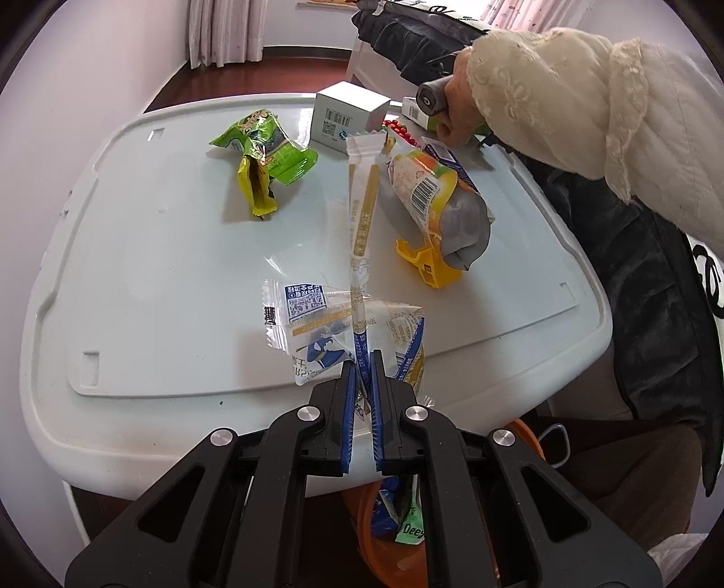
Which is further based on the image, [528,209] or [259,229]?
[528,209]

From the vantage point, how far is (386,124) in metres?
0.29

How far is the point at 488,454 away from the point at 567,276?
0.31 meters

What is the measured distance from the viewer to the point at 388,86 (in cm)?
81.6

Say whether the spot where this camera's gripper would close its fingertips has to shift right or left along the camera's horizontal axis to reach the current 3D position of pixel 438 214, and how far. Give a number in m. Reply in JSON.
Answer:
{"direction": "right", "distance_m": 0.042}

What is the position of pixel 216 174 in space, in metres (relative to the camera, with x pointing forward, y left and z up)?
(0.220, 0.142, 0.114)

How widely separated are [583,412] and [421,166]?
0.50 m

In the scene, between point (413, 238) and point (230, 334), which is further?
point (413, 238)

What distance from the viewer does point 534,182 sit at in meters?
0.36

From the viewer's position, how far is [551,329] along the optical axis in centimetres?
22.8

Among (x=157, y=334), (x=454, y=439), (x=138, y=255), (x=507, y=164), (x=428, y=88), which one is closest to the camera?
(x=454, y=439)

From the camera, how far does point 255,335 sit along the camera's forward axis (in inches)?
6.42

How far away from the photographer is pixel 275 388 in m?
0.15

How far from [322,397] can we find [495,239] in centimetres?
25.2

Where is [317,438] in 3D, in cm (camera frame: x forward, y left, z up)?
(7.3, 1.4, -4.2)

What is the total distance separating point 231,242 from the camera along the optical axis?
0.626 ft

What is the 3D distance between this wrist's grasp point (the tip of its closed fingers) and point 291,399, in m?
0.06

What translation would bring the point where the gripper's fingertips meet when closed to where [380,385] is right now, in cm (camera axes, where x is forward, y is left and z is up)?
(-3.4, -0.6, 0.2)

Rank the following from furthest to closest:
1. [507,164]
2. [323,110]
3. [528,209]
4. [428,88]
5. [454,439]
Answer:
[507,164]
[528,209]
[323,110]
[428,88]
[454,439]

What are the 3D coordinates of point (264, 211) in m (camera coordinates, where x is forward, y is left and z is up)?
(0.206, 0.081, 0.066)

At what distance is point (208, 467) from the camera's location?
53 mm

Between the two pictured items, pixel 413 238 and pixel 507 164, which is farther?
pixel 507 164

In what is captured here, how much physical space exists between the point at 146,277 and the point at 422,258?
8.19 inches

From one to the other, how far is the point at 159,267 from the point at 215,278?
5.1 centimetres

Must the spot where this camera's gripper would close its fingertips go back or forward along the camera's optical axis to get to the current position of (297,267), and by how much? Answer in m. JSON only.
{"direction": "forward", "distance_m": 0.063}

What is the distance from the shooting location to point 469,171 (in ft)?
1.07

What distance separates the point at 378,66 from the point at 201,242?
3.668ft
